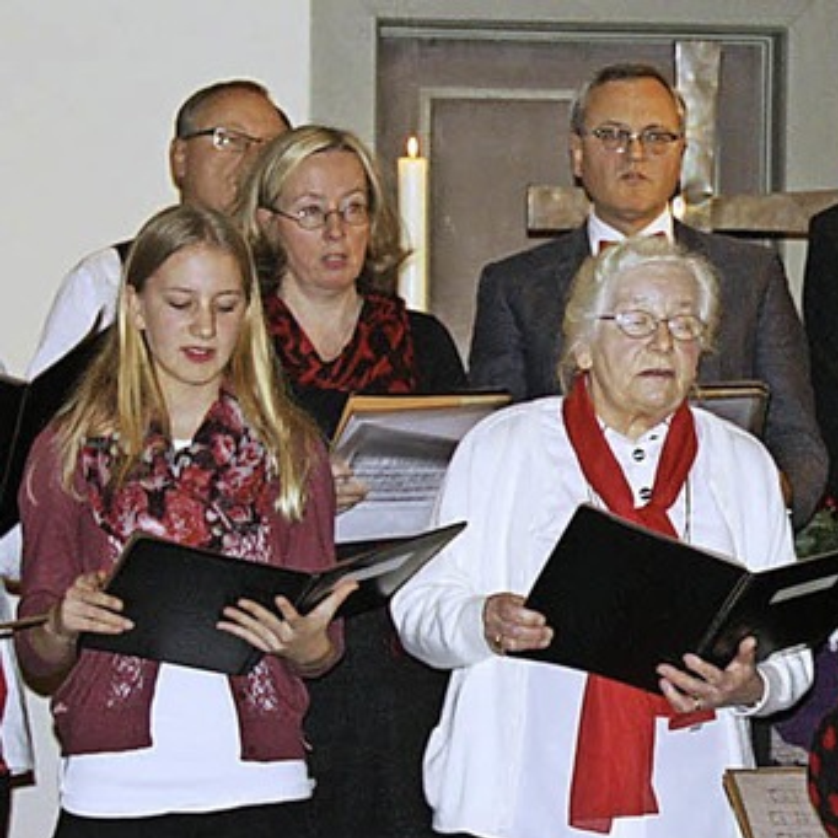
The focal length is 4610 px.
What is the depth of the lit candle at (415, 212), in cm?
915.2
